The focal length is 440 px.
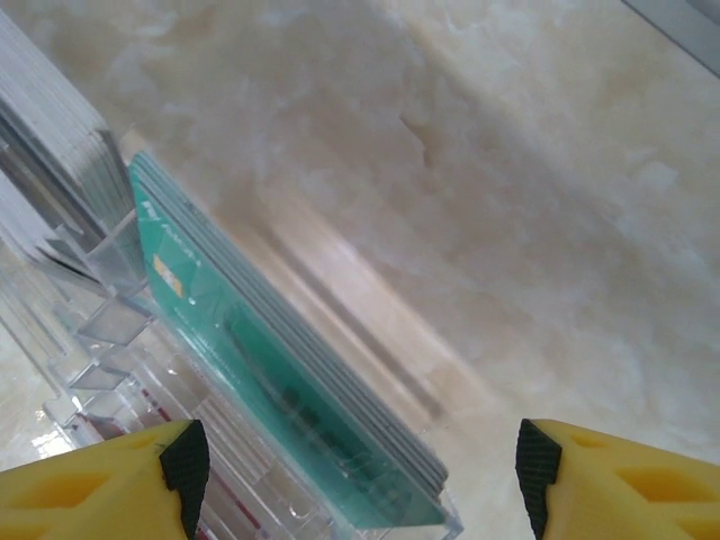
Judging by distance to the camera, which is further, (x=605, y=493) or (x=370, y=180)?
(x=370, y=180)

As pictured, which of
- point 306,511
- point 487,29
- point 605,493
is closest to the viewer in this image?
point 605,493

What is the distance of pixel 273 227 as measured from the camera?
202mm

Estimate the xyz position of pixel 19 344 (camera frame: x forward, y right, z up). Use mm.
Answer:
(203, -158, -32)

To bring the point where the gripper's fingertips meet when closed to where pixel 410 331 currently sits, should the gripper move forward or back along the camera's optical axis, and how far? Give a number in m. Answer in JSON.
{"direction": "forward", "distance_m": 0.097}

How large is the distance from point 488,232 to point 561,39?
100 mm

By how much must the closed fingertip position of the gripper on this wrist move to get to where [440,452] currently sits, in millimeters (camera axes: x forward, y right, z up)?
(89, 32, -38)

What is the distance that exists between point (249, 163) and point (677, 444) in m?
0.22

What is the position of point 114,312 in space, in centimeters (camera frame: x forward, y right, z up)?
(20.1, -11.3, -1.7)

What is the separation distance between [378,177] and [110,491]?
0.539 ft

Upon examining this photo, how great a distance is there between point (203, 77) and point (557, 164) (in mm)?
173

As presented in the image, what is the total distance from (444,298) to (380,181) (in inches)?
2.37

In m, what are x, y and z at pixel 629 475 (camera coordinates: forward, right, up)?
(0.069, 0.042, -0.031)

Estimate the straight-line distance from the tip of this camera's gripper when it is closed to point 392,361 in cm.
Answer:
9.6

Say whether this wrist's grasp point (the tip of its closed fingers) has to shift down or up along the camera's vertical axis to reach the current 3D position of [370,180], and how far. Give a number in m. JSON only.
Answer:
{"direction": "up", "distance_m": 0.078}

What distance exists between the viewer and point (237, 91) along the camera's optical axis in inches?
8.41

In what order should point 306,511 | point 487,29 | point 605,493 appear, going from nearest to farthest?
1. point 605,493
2. point 306,511
3. point 487,29

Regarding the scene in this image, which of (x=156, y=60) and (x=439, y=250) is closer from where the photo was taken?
(x=439, y=250)

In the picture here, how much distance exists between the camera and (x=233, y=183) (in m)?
0.21

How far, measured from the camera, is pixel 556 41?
205mm

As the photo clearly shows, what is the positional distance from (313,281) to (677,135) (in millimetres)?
174

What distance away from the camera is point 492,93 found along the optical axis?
0.668 ft

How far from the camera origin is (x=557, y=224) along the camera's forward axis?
192 mm

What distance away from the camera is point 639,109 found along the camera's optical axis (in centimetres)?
19.7

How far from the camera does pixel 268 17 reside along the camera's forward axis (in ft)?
0.72

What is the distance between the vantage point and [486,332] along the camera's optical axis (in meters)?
0.19
